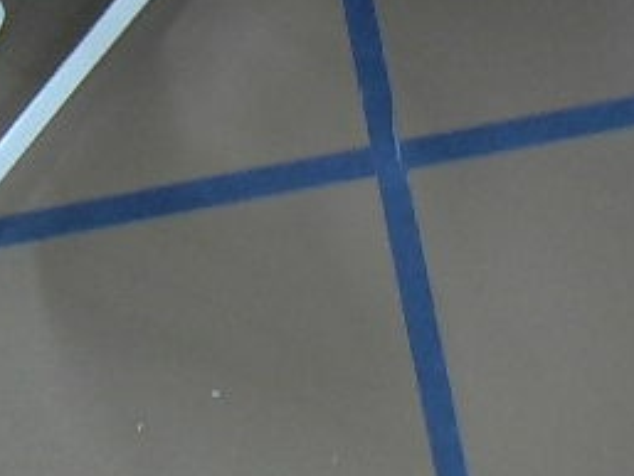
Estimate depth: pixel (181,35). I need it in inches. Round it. It's 15 inches away.
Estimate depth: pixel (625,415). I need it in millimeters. Approximately 341 millimeters.
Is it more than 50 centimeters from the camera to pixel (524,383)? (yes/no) No.
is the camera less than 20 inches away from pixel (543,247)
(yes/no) Yes.
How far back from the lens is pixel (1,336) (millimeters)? Depth: 376 millimeters.
